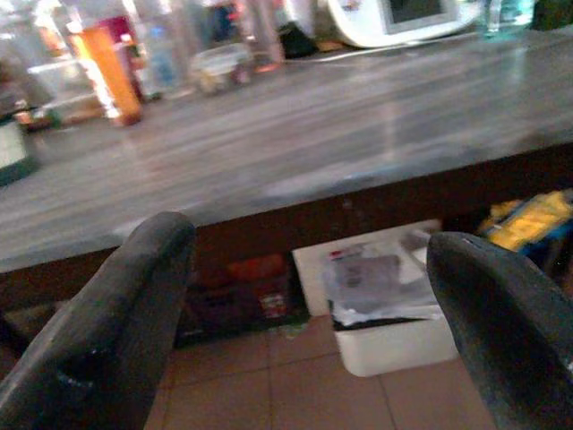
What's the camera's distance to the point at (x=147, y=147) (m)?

Approx. 0.468 meters

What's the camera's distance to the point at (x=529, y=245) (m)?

Approx. 0.782 meters

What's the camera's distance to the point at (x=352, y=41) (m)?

Approx. 0.655 meters

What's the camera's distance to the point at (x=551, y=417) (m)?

Approx. 0.061 meters

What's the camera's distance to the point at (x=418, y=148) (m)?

Approx. 0.316 meters

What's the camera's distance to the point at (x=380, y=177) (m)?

Approx. 0.308 meters

